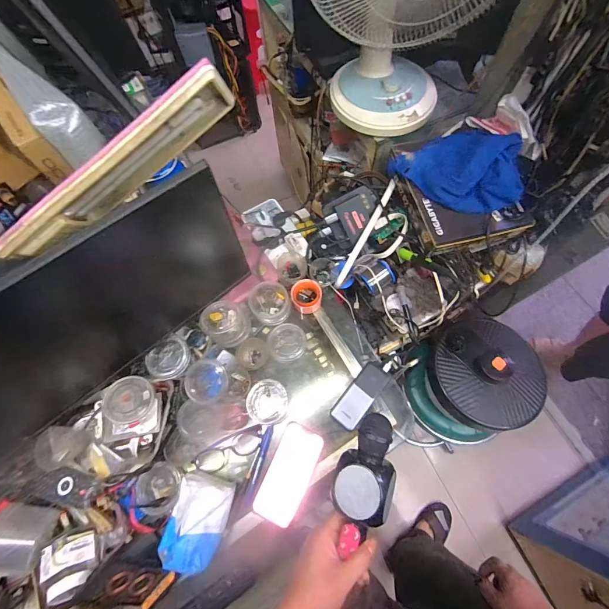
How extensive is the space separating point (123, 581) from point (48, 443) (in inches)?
9.72

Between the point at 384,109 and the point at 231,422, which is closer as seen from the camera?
the point at 231,422

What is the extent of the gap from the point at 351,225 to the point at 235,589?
2.622ft

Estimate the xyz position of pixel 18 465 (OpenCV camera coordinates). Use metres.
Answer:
(-0.482, 0.269, 0.606)

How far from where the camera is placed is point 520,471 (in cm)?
140.0

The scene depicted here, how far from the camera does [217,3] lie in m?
1.57

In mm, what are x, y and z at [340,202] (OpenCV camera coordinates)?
(85, -233, 716)

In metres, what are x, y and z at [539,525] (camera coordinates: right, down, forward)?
(0.833, 0.770, 1.163)

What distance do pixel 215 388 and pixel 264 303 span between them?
0.19m

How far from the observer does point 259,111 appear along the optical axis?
6.768 ft

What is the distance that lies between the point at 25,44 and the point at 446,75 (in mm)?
1053

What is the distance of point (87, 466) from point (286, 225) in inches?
23.82

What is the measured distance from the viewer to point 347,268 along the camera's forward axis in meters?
0.75

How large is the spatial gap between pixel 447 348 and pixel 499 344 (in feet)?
0.40

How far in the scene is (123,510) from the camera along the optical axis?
0.61 metres

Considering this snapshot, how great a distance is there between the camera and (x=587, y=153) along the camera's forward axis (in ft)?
1.80

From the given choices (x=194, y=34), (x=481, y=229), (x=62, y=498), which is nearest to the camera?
(x=62, y=498)

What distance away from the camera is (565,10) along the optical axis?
1.673 ft

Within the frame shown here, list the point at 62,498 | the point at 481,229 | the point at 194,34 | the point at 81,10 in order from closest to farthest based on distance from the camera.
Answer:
the point at 62,498 < the point at 481,229 < the point at 81,10 < the point at 194,34

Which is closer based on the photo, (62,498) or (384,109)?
(62,498)

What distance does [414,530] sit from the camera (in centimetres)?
129.9

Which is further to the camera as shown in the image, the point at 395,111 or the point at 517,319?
the point at 517,319

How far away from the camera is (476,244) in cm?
69.3
